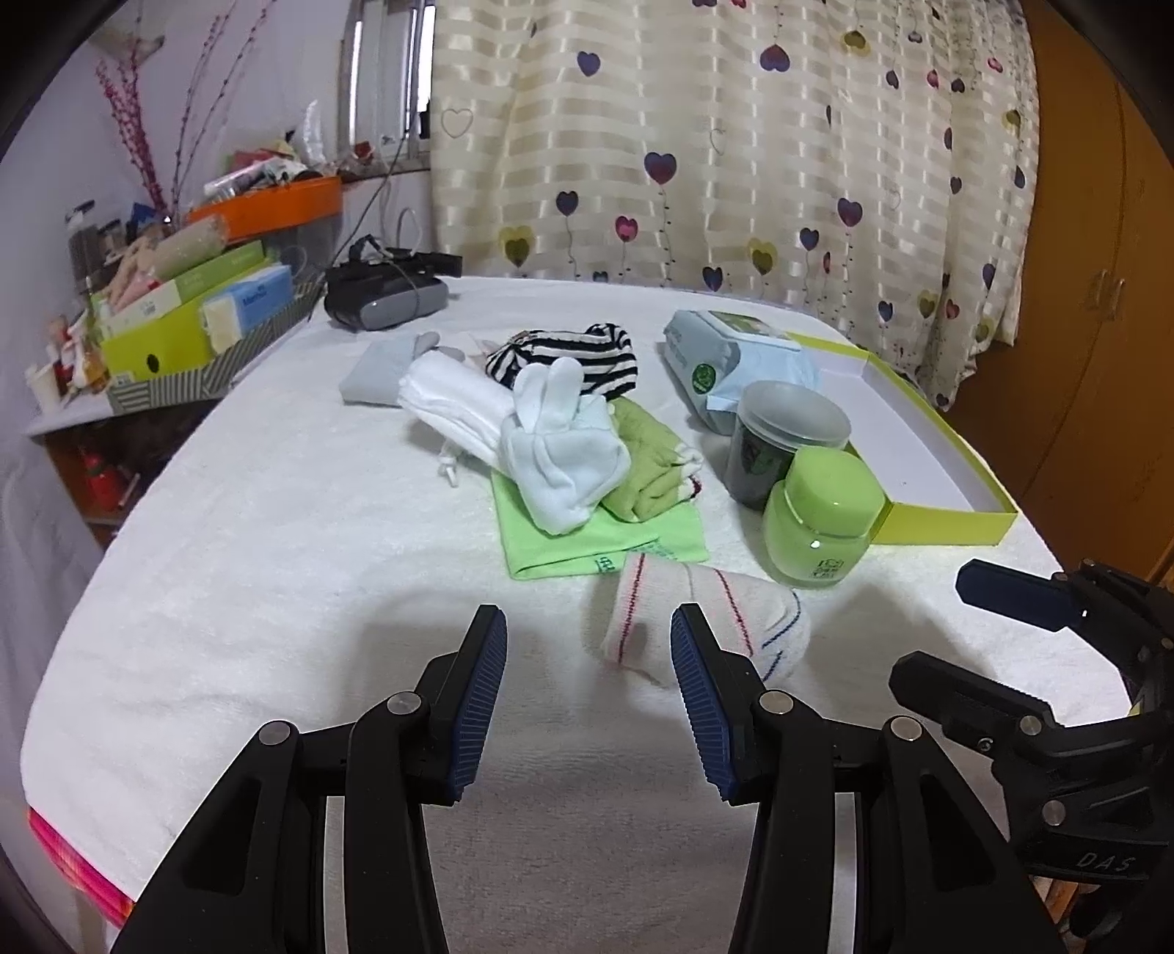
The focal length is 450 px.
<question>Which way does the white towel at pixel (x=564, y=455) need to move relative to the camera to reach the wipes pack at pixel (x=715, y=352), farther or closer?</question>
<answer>farther</answer>
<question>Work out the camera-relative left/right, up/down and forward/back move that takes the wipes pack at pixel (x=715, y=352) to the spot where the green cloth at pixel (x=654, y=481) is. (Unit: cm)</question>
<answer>6.0 to the left, then 9.8 down, then 7.8 back</answer>
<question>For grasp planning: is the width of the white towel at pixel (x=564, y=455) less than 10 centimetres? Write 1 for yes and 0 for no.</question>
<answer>1</answer>
